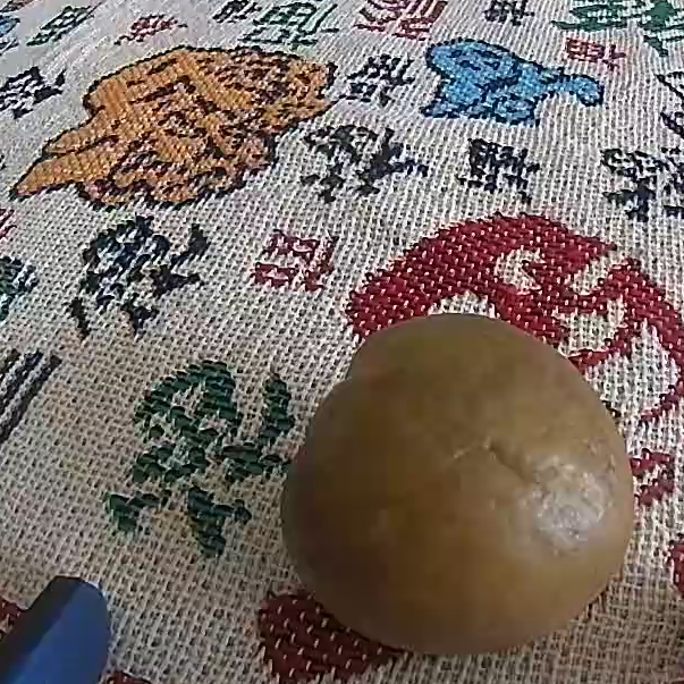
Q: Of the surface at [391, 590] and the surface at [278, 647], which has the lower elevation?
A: the surface at [278, 647]
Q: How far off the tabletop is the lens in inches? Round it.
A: about 4 inches
